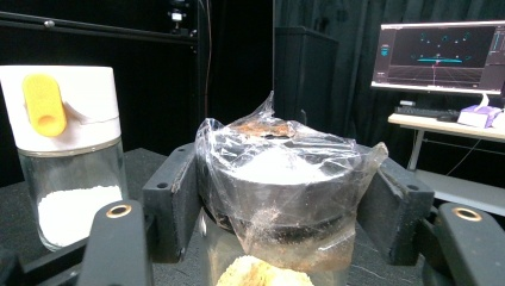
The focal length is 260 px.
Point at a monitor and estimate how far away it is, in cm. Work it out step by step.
Location: (442, 57)
Endpoints: (438, 23), (438, 92)
Span in the image = 92 - 23 = 69 px
True span ≈ 35.6 cm
Distance = focal length * true span / span in the image = 260 * 35.6 / 69 = 134.1 cm
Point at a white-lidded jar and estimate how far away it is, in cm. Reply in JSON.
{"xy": [60, 98], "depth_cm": 13.8}
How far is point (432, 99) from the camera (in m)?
1.487
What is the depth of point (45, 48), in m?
0.852
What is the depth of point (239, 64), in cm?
133.1
